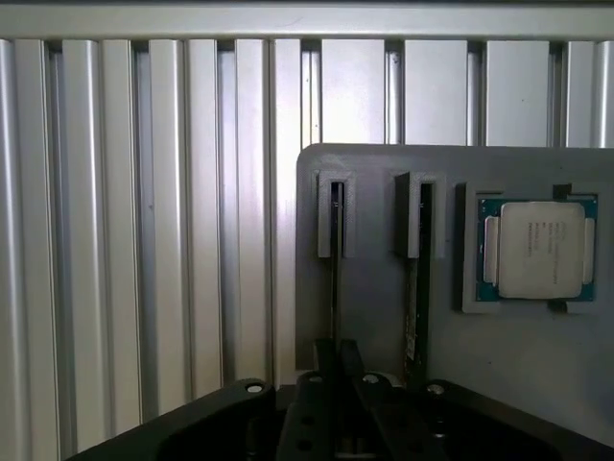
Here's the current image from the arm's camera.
Q: Any idea how wide the square silver processor chip near (537, 250) is, in centimetres? Leave out the unit.
A: 3.9
Q: What is the true 3D distance from the ram near (335, 289) to the square silver processor chip near (537, 250), in centimetres? Leave out the unit.
A: 8.8
Q: Work out how far the ram near (335, 289) is from the camera's viewpoint. In centimetres, please. Leave out the unit.
A: 16.6
